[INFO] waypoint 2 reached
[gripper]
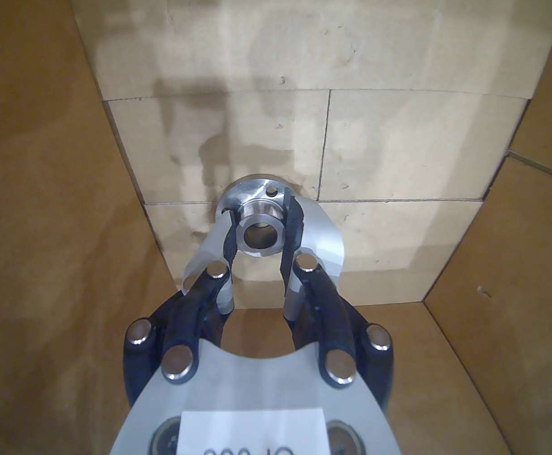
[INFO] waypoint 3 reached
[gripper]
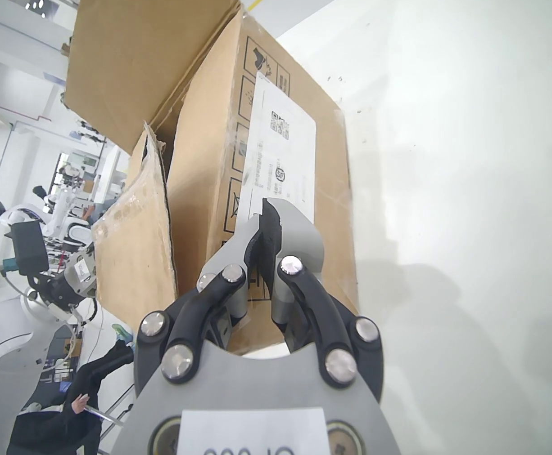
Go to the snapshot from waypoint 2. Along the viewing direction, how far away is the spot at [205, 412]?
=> 52 millimeters.
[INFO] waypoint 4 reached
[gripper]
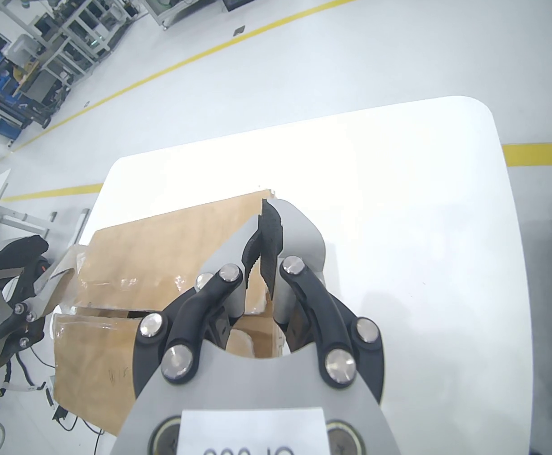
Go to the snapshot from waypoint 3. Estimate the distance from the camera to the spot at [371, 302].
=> 194 millimeters.
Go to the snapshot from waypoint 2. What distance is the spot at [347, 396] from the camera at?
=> 57 millimeters.
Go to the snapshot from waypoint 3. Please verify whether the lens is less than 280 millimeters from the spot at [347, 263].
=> Yes.
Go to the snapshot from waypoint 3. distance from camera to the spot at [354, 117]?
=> 236 millimeters.
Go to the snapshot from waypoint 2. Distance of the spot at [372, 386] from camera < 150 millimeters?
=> Yes.
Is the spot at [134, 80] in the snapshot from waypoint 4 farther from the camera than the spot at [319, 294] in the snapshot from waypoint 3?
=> Yes.
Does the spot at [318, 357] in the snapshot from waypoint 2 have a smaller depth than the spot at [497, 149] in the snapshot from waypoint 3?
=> Yes.
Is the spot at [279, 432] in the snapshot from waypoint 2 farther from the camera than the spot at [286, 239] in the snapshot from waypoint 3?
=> No.
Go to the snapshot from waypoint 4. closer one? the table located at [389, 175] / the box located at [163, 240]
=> The box.
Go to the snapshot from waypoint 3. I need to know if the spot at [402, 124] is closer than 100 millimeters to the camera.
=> No.
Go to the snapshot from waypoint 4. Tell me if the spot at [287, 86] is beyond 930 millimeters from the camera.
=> Yes.
